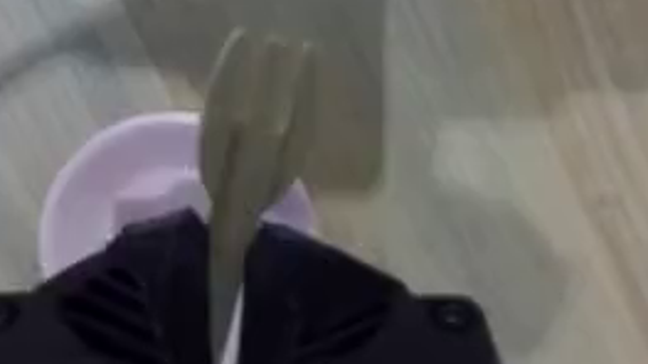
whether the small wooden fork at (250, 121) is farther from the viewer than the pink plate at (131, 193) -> No
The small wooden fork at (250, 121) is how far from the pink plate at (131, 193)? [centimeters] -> 6.1 cm
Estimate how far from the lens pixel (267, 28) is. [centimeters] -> 25.0 cm
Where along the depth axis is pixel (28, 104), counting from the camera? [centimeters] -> 25.0 cm
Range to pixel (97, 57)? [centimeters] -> 24.9 cm
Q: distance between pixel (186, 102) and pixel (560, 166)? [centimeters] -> 10.7 cm
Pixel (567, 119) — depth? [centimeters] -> 26.0 cm
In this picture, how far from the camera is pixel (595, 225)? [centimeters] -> 26.7 cm
